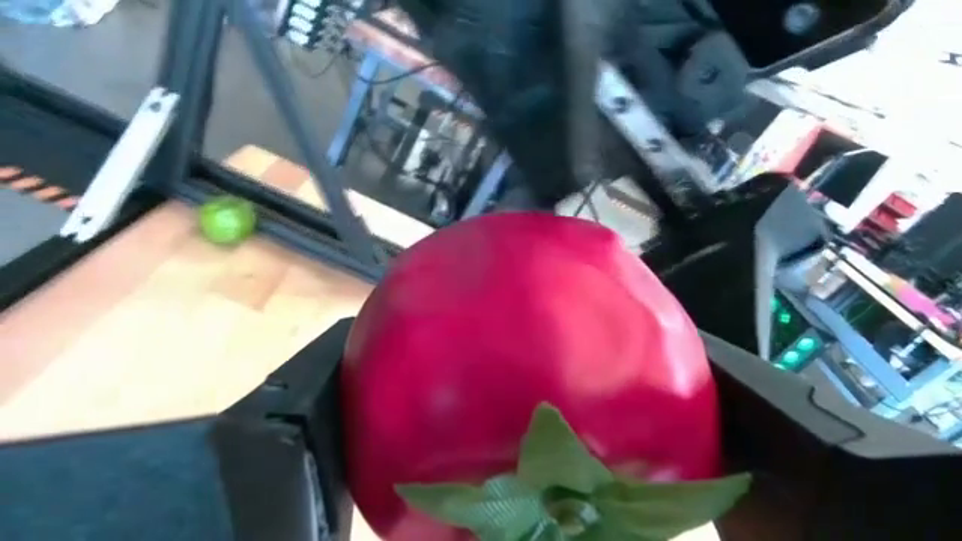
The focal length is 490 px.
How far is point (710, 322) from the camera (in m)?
0.145
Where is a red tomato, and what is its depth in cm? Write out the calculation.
Pixel: (519, 316)
Endpoints: (344, 410), (691, 323)
Apparent size = √((691 − 344)² + (410 − 323)²) = 358 px
Actual size ≈ 5.8 cm
Distance from the camera = focal length × actual size / apparent size = 490 × 5.8 / 358 = 7.9 cm
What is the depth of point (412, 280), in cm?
8.2
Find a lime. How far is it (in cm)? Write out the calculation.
Pixel: (229, 217)
Endpoints: (228, 196), (228, 244)
Apparent size = 244 − 196 = 48 px
Actual size ≈ 4.8 cm
Distance from the camera = focal length × actual size / apparent size = 490 × 4.8 / 48 = 49.0 cm
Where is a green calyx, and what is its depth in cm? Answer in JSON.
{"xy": [562, 501], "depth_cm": 6.6}
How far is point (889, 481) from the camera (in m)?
0.060
